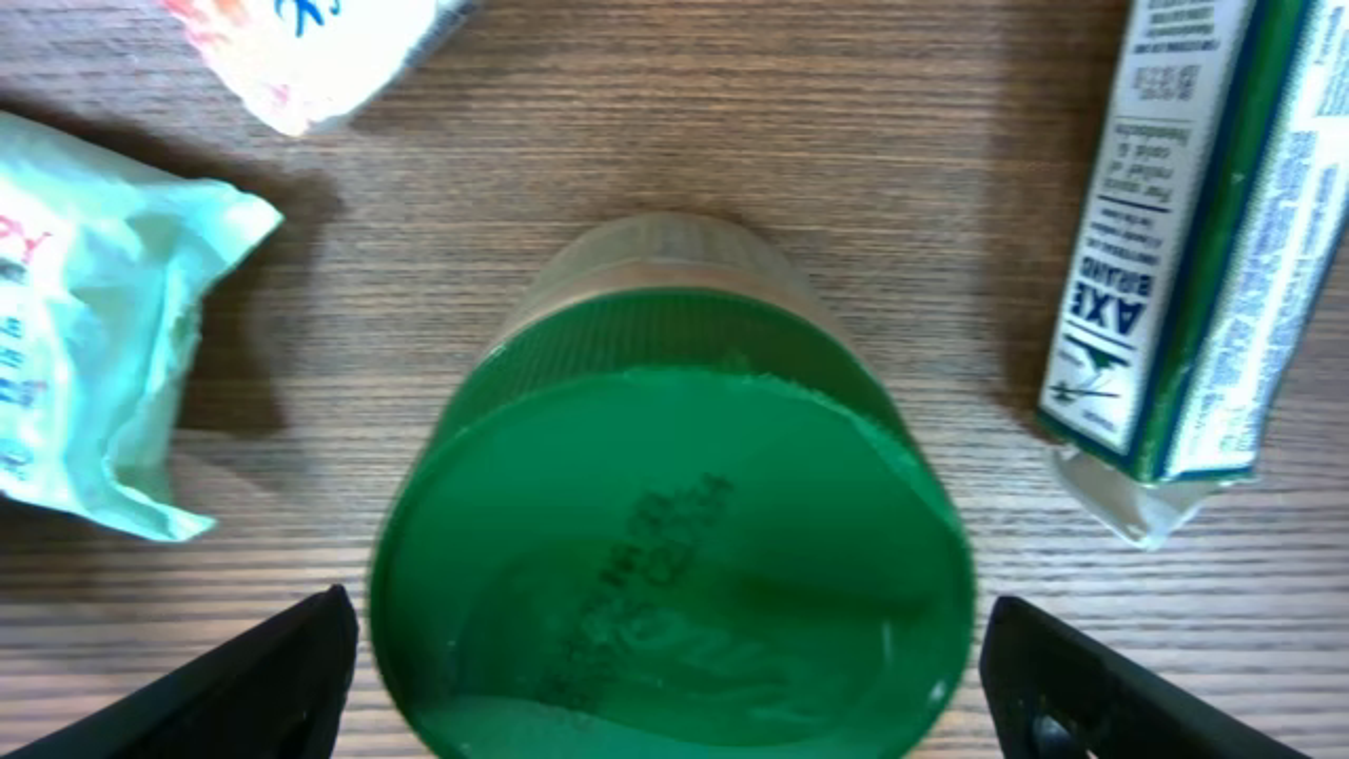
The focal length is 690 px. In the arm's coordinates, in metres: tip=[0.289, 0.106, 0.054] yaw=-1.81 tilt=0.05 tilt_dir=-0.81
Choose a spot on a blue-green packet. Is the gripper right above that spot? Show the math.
Blue-green packet: at (1210, 230)
Spot straight below the gripper: (666, 628)
Error right in the picture ≈ 0.088 m
Error up in the picture ≈ 0.049 m
Picture right, in the arm's axes = (cos(yaw), sin(yaw)) = (cos(-1.81), sin(-1.81)) = (-0.237, -0.972)
Picture up, in the arm's axes = (-sin(yaw), cos(yaw)) = (0.972, -0.237)
Move = error right × picture right + error up × picture up = 0.088 × (-0.237, -0.972) + 0.049 × (0.972, -0.237) = (0.027, -0.097) m
New position = tip + move = (0.289, 0.106) + (0.027, -0.097) = (0.316, 0.009) m
Length of the move = √(0.027² + (-0.097)²) = 0.101 m
Lined up (within 0.02 m)? 0.101 ≥ 0.02, so no
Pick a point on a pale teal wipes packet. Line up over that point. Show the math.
Pale teal wipes packet: at (123, 235)
Spot straight below the gripper: (666, 628)
Error right in the picture ≈ -0.090 m
Error up in the picture ≈ 0.047 m
Picture right, in the arm's axes = (cos(yaw), sin(yaw)) = (cos(-1.81), sin(-1.81)) = (-0.237, -0.972)
Picture up, in the arm's axes = (-sin(yaw), cos(yaw)) = (0.972, -0.237)
Move = error right × picture right + error up × picture up = -0.090 × (-0.237, -0.972) + 0.047 × (0.972, -0.237) = (0.067, 0.076) m
New position = tip + move = (0.289, 0.106) + (0.067, 0.076) = (0.356, 0.182) m
Length of the move = √(0.067² + 0.076²) = 0.101 m
Already lined up (within 0.02 m)? 0.101 ≥ 0.02, so no
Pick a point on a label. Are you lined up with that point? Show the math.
Label: at (1183, 41)
Spot straight below the gripper: (666, 628)
Error right in the picture ≈ 0.084 m
Error up in the picture ≈ 0.077 m
Picture right, in the arm's axes = (cos(yaw), sin(yaw)) = (cos(-1.81), sin(-1.81)) = (-0.237, -0.972)
Picture up, in the arm's axes = (-sin(yaw), cos(yaw)) = (0.972, -0.237)
Move = error right × picture right + error up × picture up = 0.084 × (-0.237, -0.972) + 0.077 × (0.972, -0.237) = (0.055, -0.100) m
New position = tip + move = (0.289, 0.106) + (0.055, -0.100) = (0.344, 0.006) m
Length of the move = √(0.055² + (-0.100)²) = 0.114 m
Lined up (within 0.02 m)? 0.114 ≥ 0.02, so no
